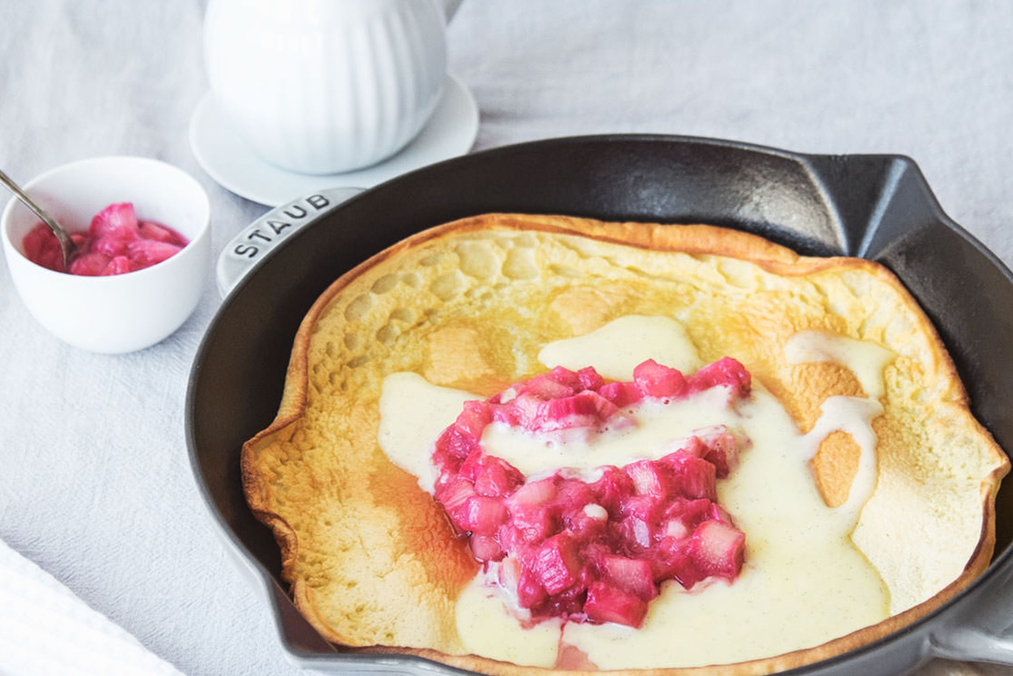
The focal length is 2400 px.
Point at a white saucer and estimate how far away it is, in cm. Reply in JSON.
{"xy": [299, 184], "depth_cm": 91.7}
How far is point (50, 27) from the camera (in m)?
1.019
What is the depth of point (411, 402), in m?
0.790
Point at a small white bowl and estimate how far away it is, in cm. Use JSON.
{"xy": [112, 295], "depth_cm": 82.6}
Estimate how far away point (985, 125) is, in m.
0.964
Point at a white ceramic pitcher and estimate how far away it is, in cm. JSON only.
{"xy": [336, 15], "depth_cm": 87.2}
